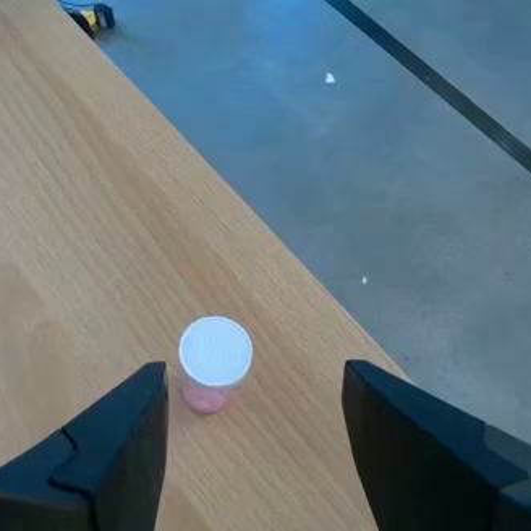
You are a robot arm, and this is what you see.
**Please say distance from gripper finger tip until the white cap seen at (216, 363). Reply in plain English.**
Estimated at 7.5 cm.

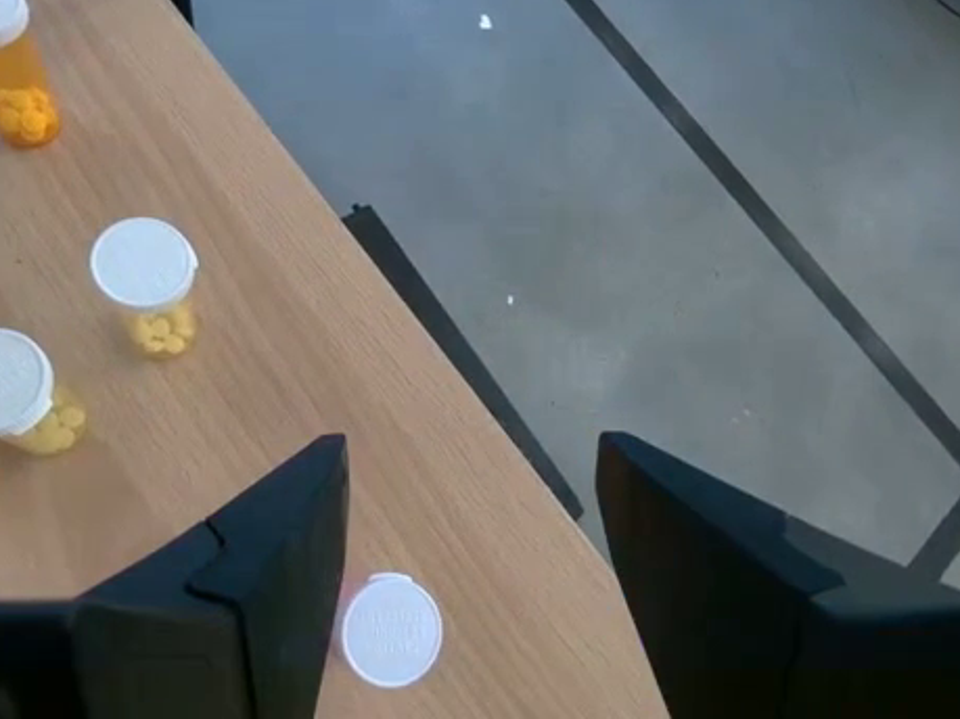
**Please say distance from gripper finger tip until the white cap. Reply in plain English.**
Estimated at 8.3 cm.

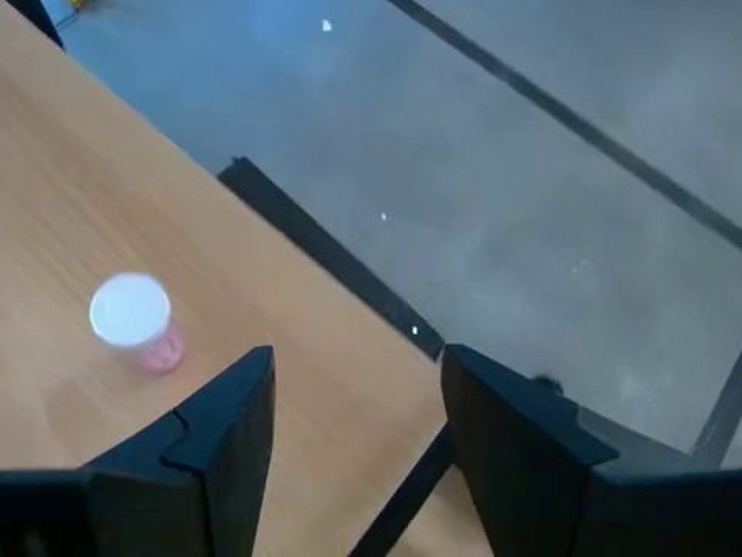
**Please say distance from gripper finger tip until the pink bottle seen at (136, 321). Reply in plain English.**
Estimated at 9.4 cm.

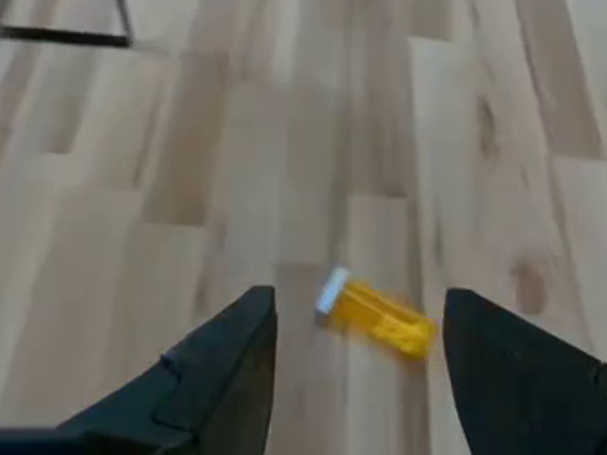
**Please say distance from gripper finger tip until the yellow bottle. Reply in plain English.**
Estimated at 21.3 cm.

